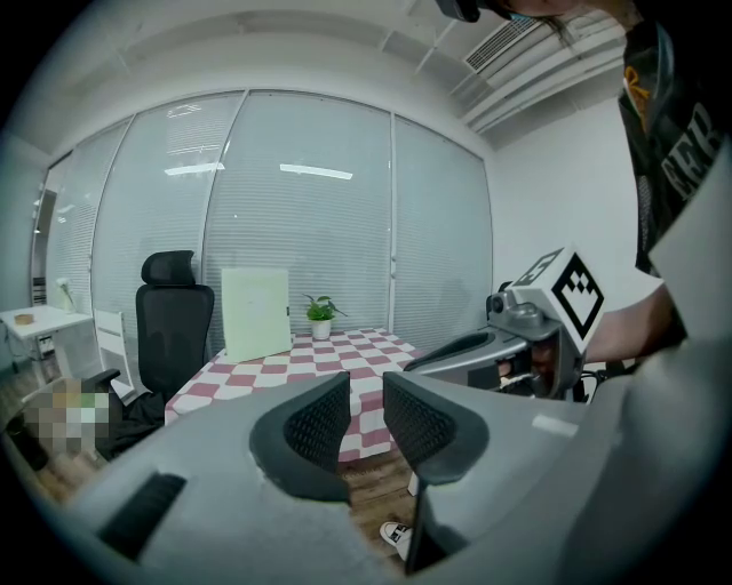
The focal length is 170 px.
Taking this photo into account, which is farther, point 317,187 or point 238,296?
point 317,187

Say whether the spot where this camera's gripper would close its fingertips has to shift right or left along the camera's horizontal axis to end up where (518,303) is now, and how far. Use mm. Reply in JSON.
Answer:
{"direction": "right", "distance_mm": 143}

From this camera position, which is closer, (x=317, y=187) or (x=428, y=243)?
(x=317, y=187)

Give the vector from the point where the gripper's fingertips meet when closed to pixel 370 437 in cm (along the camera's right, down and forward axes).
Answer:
(0.1, 34.0, 26.4)

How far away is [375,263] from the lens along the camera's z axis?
1.020 meters

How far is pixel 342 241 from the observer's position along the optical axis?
950 mm

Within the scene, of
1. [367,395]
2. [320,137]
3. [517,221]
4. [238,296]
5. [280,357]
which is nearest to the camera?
[367,395]

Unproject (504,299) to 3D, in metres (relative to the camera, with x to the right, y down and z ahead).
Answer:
(0.140, 0.011, 0.148)

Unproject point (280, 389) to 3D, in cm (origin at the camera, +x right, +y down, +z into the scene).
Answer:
(-4.5, 5.3, 7.9)

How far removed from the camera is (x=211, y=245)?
721 millimetres

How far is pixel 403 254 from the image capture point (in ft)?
3.529

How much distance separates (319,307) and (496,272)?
1583mm

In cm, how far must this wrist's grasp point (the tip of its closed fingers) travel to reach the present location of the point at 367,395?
35.3

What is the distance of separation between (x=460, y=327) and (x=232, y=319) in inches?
57.52

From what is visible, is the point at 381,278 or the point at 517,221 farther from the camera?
the point at 517,221

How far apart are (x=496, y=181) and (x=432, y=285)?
1.424m

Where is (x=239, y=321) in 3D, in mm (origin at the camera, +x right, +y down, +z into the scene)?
(-425, 111, 498)

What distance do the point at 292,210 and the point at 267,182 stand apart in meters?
0.231

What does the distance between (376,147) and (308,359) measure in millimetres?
1309

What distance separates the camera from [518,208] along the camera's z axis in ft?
4.029

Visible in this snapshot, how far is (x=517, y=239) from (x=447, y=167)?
90.6 cm

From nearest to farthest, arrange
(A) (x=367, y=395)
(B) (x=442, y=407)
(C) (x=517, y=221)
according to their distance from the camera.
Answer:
(B) (x=442, y=407) < (A) (x=367, y=395) < (C) (x=517, y=221)

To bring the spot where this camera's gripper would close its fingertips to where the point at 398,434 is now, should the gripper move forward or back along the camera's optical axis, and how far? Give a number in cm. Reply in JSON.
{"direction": "back", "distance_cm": 2.0}

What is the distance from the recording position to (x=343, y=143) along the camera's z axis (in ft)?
2.985

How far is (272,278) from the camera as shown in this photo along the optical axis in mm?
582

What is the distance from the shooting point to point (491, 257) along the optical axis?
4.569ft

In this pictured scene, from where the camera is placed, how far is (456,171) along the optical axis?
4.023 feet
